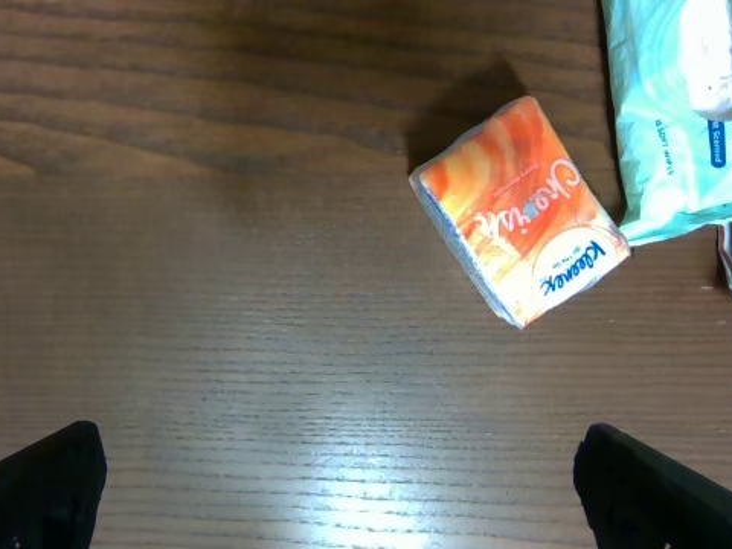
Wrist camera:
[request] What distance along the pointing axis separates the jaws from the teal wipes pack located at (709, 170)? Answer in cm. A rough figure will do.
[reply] 11 cm
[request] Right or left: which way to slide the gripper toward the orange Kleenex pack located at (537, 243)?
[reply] right
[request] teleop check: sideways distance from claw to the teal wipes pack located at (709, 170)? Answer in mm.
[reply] right 136 mm
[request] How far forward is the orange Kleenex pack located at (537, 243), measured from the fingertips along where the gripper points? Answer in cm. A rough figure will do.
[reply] 10 cm
